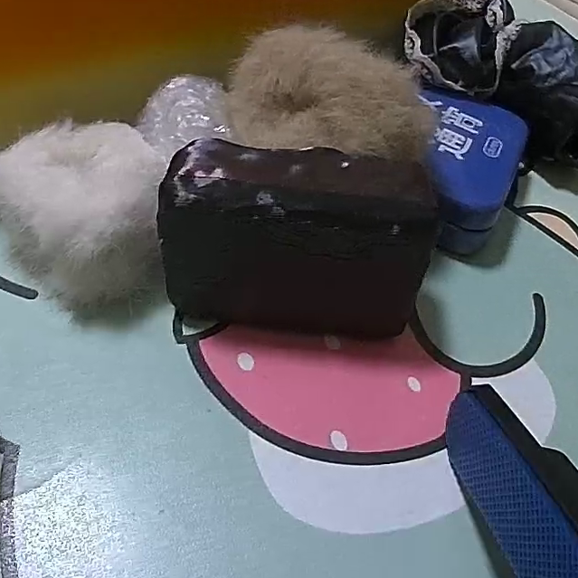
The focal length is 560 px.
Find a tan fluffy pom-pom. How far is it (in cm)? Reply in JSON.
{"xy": [331, 97], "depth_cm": 13.4}
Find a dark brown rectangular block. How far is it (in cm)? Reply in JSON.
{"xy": [295, 251], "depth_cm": 11.6}
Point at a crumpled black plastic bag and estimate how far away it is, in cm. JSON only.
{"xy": [548, 79], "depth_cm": 16.6}
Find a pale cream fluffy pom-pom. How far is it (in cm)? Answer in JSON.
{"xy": [69, 205], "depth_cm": 12.9}
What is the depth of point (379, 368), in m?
0.128
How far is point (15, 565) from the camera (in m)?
0.092
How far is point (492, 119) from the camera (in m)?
0.171
